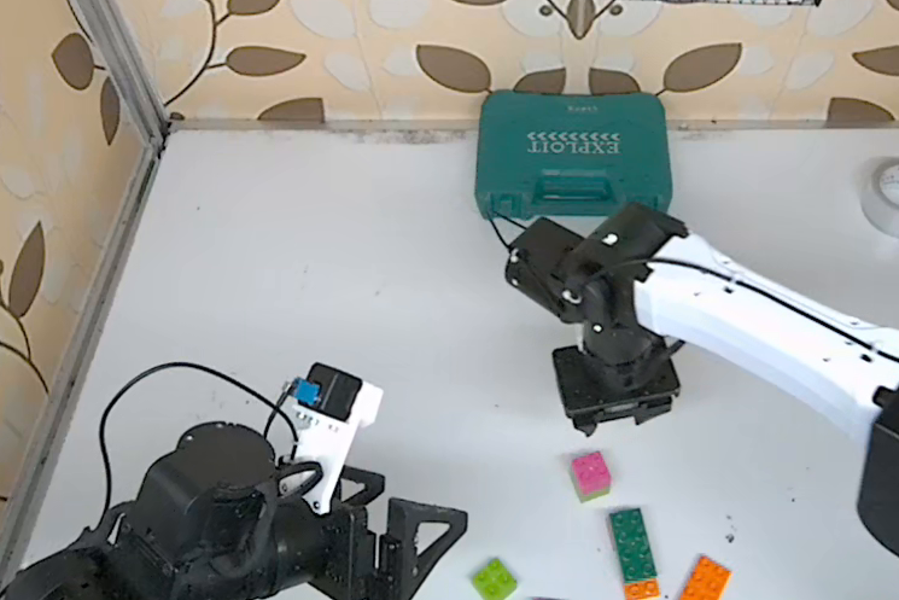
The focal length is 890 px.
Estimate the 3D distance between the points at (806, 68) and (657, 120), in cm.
21.0
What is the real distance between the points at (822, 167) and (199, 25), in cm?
82.0
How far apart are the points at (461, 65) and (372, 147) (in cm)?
16.8
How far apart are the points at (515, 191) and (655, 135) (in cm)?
22.0
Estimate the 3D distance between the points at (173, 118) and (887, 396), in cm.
106.3
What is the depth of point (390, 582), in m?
0.57
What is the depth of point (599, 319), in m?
0.64
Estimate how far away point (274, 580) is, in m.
0.55
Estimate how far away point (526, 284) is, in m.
0.73
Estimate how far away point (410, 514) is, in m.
0.57
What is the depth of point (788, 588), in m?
0.84
